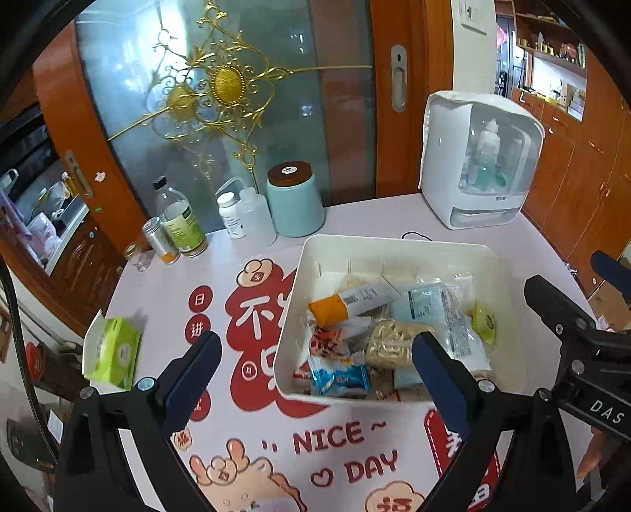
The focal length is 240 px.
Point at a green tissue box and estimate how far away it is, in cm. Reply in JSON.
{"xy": [112, 351], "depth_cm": 29.4}
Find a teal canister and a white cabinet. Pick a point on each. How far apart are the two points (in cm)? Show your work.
Teal canister: pixel (294, 199), depth ≈ 44.0 cm
White cabinet: pixel (479, 162), depth ≈ 35.8 cm
Difference across the image ≈ 36.7 cm
Depth difference = 44.0 - 35.8 = 8.2 cm
Total distance = √(difference across the image² + depth difference²) = √(36.7² + 8.2²) = 37.6 cm
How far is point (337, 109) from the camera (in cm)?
44.1
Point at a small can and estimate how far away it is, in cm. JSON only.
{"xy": [160, 240], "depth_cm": 46.3}
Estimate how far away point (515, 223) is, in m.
0.474
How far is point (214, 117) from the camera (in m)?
0.395
